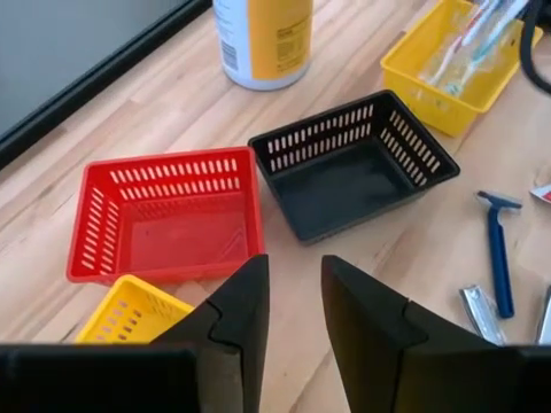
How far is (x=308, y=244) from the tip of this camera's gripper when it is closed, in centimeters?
23.8

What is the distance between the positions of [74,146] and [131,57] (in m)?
0.14

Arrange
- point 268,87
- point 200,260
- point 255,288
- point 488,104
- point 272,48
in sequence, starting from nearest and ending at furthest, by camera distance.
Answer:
1. point 255,288
2. point 200,260
3. point 488,104
4. point 272,48
5. point 268,87

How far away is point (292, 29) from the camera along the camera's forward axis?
38.3 cm

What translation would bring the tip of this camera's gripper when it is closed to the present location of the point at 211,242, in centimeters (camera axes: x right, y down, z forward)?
(-6.6, 1.4, 23.7)

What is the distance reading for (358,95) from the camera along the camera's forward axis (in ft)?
1.45

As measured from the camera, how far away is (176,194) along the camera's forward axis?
14.32 inches

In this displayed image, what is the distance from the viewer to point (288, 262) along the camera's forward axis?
33.8 cm

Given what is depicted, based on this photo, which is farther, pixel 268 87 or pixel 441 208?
pixel 268 87

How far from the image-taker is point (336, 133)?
0.38 m

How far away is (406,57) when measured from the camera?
1.383 ft

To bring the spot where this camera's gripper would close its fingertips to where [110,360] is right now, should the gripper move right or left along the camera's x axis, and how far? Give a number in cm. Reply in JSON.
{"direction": "left", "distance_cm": 2.1}

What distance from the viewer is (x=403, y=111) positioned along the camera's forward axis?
0.36 metres

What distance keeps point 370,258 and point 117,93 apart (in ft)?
1.15

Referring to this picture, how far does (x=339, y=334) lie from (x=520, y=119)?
0.44 metres

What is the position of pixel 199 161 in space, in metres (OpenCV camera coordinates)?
(-0.069, -0.041, 0.335)

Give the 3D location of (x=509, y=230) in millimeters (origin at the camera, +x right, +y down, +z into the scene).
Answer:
(218, 22, 352)

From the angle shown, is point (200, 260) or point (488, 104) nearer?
point (200, 260)

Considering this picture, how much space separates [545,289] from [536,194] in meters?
0.10

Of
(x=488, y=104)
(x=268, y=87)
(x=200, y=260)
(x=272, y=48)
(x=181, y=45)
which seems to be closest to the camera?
(x=200, y=260)

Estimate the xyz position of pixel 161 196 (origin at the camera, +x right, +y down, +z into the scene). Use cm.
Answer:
(-11.3, -1.0, 36.4)

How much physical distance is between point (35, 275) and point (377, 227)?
0.32m

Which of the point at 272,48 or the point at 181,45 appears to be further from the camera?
the point at 181,45

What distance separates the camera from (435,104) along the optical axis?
384 millimetres

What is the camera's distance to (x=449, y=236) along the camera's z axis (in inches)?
13.75

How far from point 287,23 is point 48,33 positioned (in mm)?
1837

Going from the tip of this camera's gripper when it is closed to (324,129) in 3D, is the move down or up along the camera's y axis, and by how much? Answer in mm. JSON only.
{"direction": "up", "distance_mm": 96}
